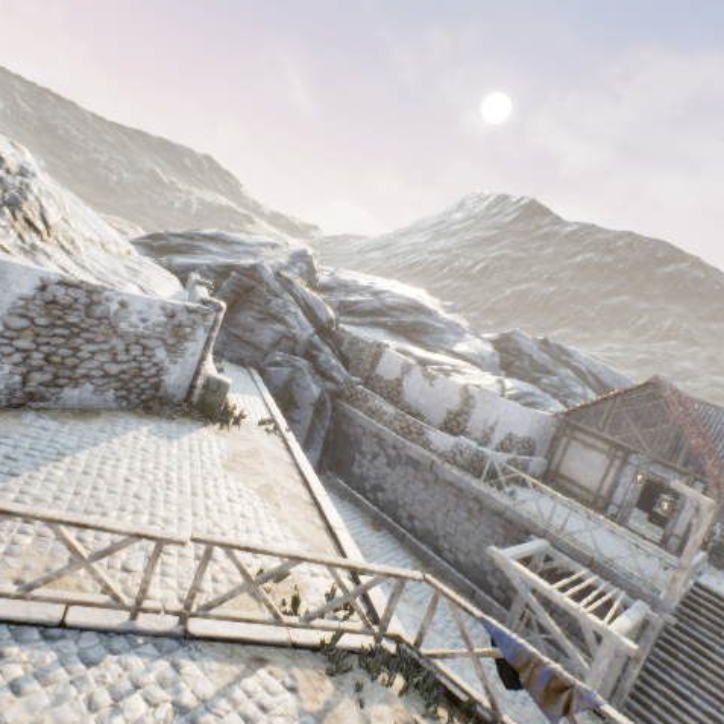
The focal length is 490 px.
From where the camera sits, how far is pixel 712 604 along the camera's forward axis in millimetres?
16505

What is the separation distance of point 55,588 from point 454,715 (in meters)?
5.36

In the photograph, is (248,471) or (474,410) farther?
(474,410)

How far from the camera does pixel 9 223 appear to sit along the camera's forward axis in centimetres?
1405

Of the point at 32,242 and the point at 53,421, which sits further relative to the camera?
the point at 32,242

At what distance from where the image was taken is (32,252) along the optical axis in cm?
1406

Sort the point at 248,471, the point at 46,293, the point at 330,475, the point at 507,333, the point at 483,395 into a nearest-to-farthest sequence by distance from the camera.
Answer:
the point at 46,293 → the point at 248,471 → the point at 483,395 → the point at 330,475 → the point at 507,333

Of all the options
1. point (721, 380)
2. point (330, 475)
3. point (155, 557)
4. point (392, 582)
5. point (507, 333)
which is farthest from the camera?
point (721, 380)

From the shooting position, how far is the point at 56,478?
26.9 feet

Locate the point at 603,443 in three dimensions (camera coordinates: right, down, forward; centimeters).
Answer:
(1004, 335, 2119)

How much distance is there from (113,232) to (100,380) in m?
16.6

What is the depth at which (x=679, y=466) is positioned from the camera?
19189mm

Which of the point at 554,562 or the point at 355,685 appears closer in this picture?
the point at 355,685

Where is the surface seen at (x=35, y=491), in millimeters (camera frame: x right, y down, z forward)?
(-5238, 2051, 7683)

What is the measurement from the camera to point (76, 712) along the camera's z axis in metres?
4.81

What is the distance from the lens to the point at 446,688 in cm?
712

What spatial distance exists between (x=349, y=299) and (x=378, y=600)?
1032 inches

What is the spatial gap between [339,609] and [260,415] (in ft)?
29.5

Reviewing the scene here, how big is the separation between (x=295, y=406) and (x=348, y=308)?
12.5m

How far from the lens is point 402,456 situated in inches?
797

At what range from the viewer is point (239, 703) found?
5663mm

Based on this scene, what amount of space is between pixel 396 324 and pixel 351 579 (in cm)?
2538

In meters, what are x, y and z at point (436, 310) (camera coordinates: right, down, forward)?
(5.67, -4.08, 37.59)
